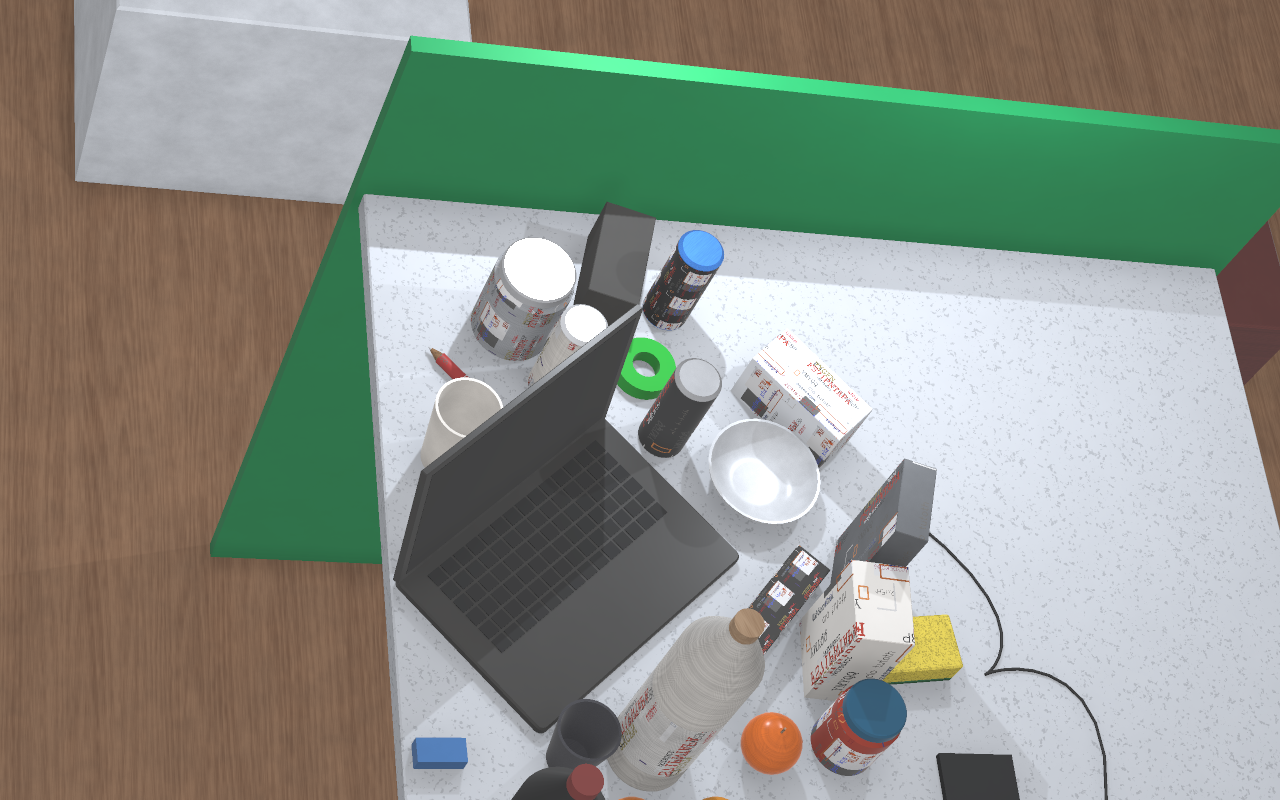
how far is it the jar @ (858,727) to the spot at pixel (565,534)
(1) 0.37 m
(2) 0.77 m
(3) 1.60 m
1
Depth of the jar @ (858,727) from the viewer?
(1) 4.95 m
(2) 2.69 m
2
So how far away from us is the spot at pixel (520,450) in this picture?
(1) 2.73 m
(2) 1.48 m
1
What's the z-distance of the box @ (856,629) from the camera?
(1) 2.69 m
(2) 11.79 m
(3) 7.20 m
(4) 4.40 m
1
